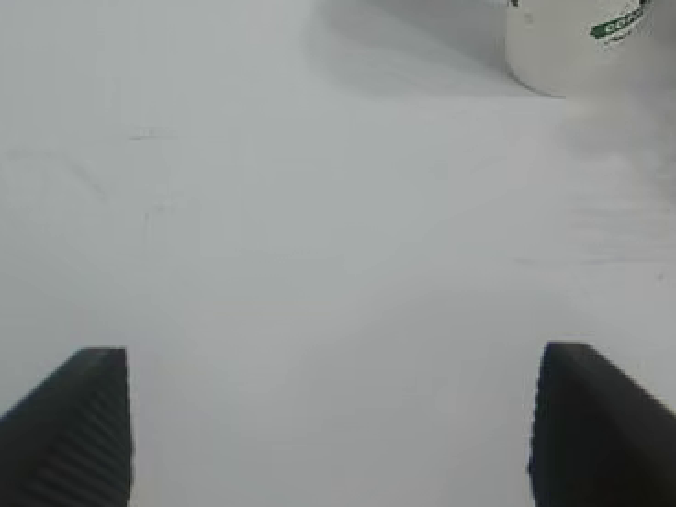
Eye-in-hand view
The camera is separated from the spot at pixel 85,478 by ten centimetres.
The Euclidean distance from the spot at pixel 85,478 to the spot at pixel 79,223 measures thirty-six centimetres.
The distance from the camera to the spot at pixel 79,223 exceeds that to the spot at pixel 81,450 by thirty-four centimetres.
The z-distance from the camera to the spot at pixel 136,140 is forty-seven centimetres.
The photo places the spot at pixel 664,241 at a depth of forty-three centimetres.
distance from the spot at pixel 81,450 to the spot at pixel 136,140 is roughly thirty-eight centimetres
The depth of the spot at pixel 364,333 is forty-one centimetres.
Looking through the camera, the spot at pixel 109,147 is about forty-seven centimetres away.
